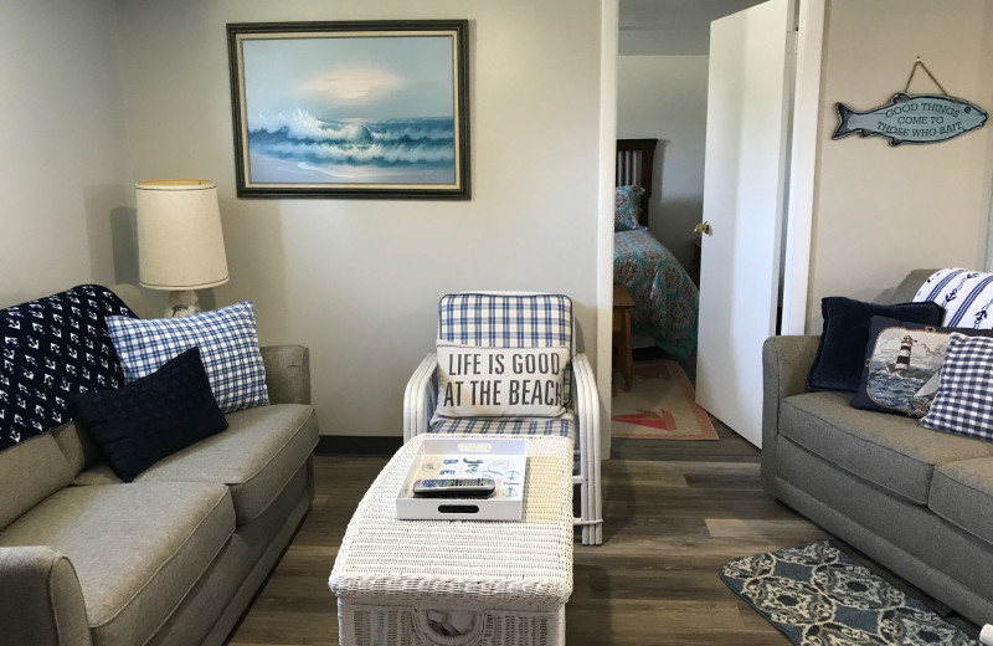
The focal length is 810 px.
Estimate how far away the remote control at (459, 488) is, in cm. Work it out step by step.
Edge pixels: (412, 487), (495, 487)
Real size across the view ~ 20.6 cm
Size in the image = 495 - 412 = 83 px
Distance = focal length * real size / size in the image = 810 * 20.6 / 83 = 201.0 cm
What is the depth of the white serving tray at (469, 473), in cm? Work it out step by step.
Edge pixels: (399, 490), (524, 493)
Real size across the view ~ 33.9 cm
Size in the image = sqrt((524 - 399)**2 + (493 - 490)**2) = 125 px
Distance = focal length * real size / size in the image = 810 * 33.9 / 125 = 219.7 cm
